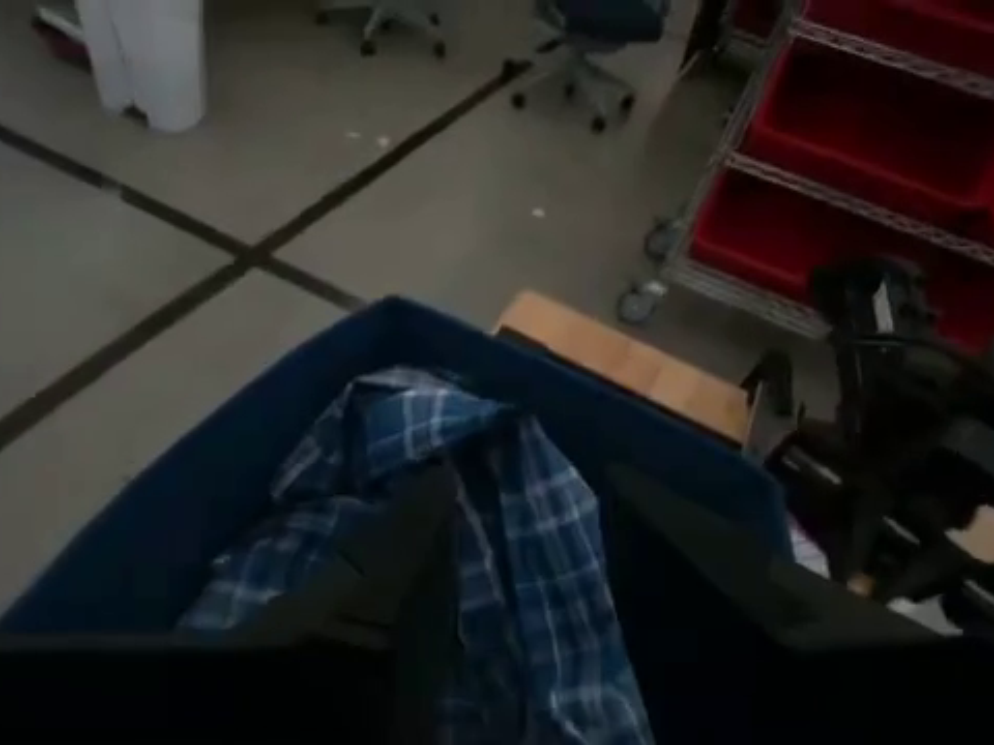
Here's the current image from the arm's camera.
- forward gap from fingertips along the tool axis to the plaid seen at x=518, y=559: 18.6 centimeters
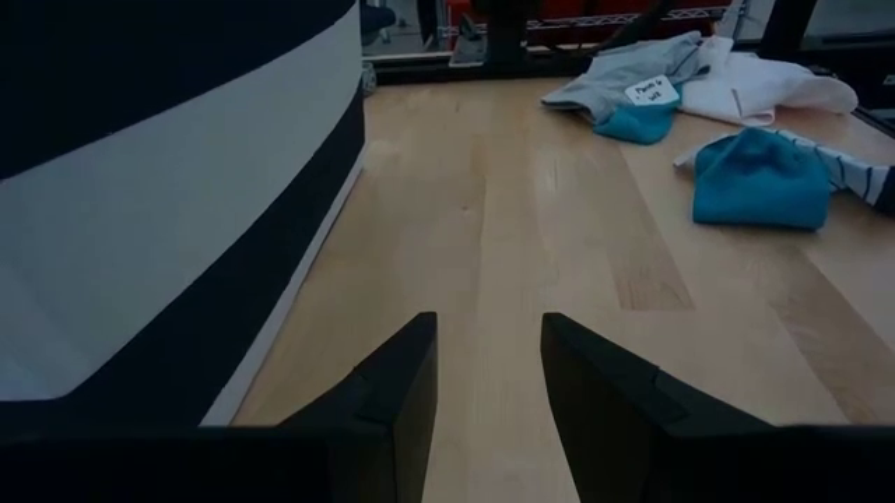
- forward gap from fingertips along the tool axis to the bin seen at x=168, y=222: 6.1 centimeters
